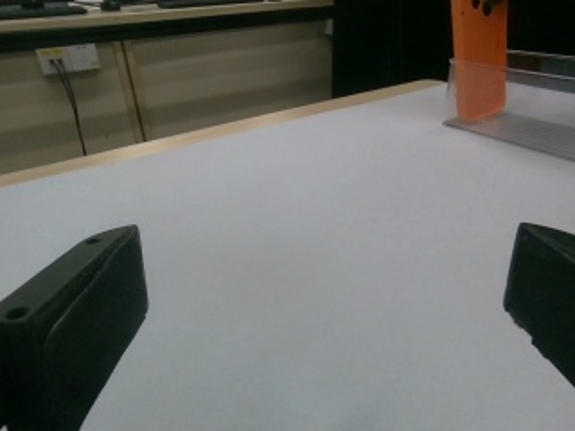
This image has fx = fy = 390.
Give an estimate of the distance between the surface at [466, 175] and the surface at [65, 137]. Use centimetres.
About 133.2 centimetres apart.
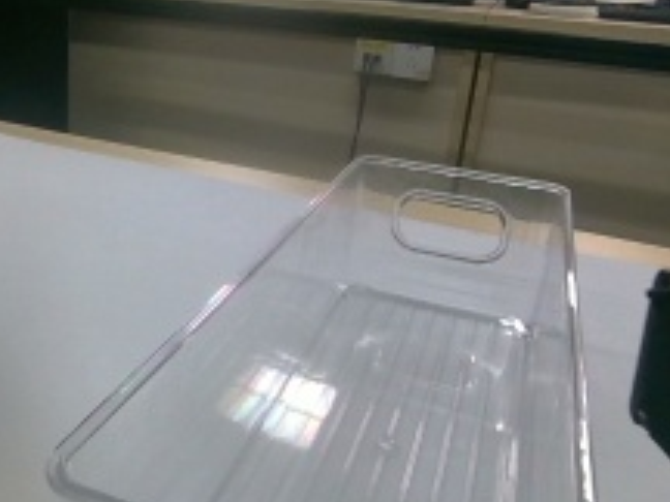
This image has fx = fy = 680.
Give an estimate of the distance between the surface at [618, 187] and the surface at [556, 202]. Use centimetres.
About 128.0 centimetres apart.
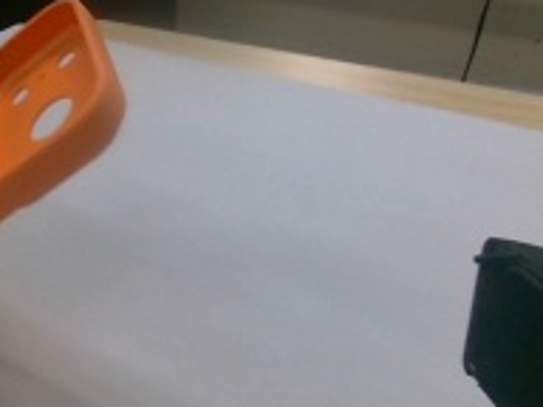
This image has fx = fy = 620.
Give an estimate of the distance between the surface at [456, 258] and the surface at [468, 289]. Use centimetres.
About 2.1 centimetres apart.
